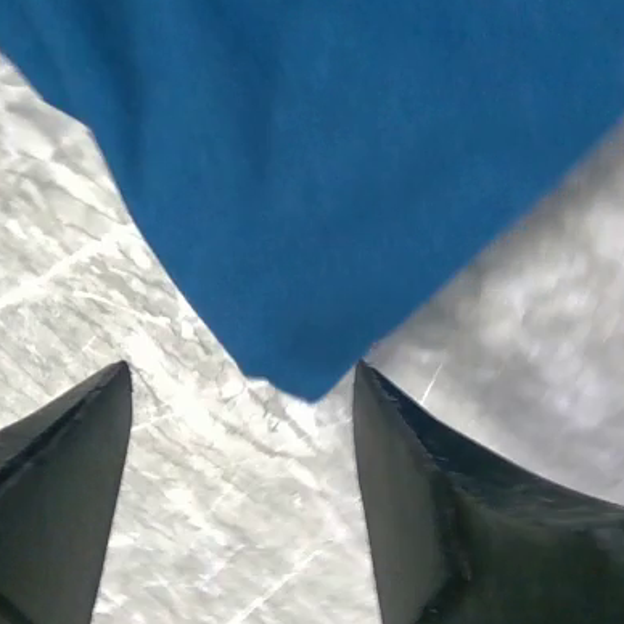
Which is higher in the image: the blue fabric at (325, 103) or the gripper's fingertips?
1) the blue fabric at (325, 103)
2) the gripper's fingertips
1
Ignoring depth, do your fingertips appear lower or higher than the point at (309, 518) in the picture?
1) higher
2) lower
1
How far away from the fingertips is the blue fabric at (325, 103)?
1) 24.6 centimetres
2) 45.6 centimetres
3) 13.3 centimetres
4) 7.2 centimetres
4
